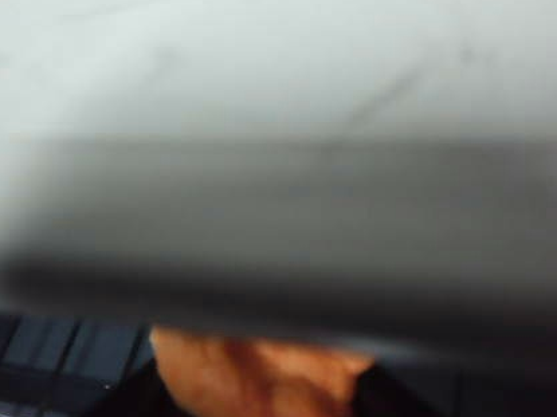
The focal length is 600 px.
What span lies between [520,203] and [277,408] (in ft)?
0.189

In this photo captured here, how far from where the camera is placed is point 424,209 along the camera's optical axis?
0.046 metres

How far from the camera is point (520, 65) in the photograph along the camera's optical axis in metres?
0.045

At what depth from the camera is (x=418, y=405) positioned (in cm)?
9.7

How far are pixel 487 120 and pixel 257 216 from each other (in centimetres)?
1.9

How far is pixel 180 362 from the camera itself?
0.092 meters

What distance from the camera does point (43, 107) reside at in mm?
53

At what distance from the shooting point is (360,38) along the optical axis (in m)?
0.047

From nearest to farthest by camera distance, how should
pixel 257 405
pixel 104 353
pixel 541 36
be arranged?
pixel 541 36 < pixel 257 405 < pixel 104 353

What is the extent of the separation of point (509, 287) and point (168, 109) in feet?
0.098

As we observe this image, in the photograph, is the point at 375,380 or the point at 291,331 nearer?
the point at 291,331

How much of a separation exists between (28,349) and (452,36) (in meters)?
0.261

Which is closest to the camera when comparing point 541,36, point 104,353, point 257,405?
point 541,36

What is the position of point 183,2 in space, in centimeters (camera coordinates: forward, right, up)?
(5.2, -0.8, 1.7)

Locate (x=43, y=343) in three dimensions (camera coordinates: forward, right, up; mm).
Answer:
(265, -104, -60)

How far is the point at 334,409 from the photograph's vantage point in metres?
0.093

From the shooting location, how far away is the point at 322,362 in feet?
0.316

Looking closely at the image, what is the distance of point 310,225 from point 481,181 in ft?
0.043

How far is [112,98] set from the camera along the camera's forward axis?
5.1 centimetres

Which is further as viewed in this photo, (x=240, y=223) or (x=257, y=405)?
(x=257, y=405)

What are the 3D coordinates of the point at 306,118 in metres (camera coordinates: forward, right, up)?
(0.048, 0.002, 0.007)

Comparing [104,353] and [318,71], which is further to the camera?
[104,353]
